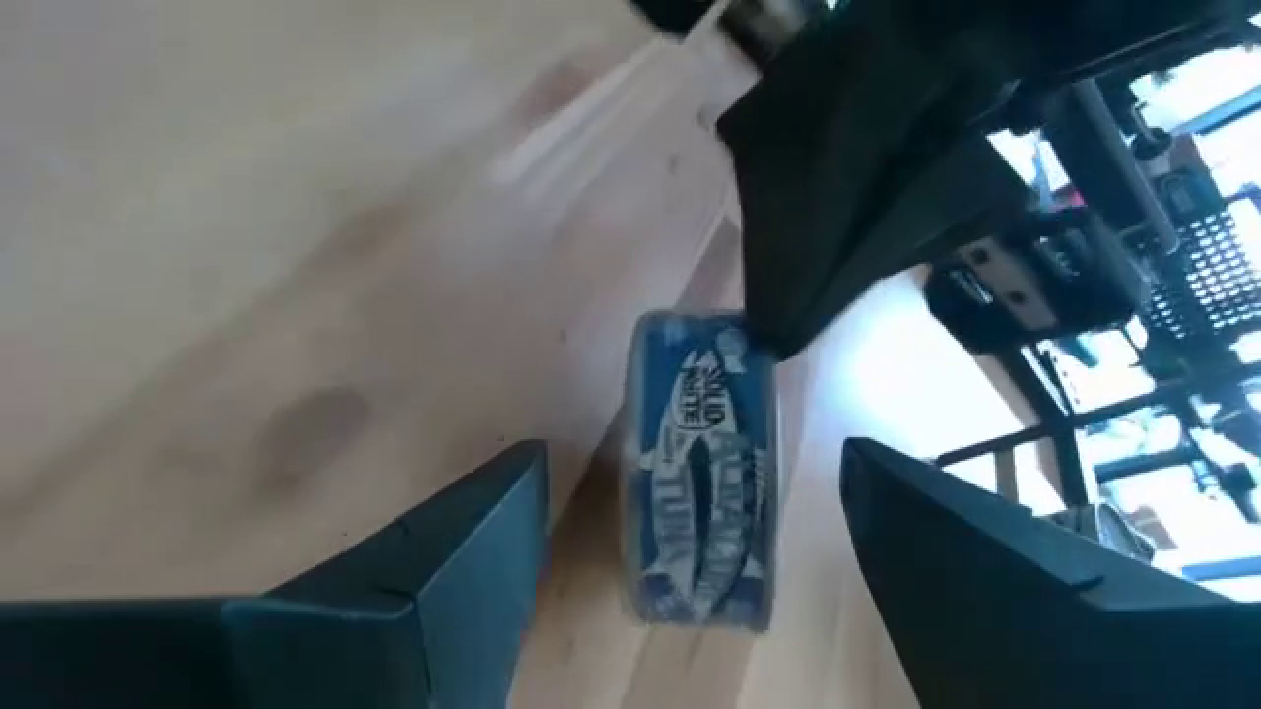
**Question:** Edge to edge, how wide is the albacore tuna can @ [702, 416]? Roughly is fine.
**Answer:** 32 millimetres

**Question:** What's the real length of the albacore tuna can @ [702, 416], longest dimension? Roughly is fine.
**Answer:** 66 millimetres

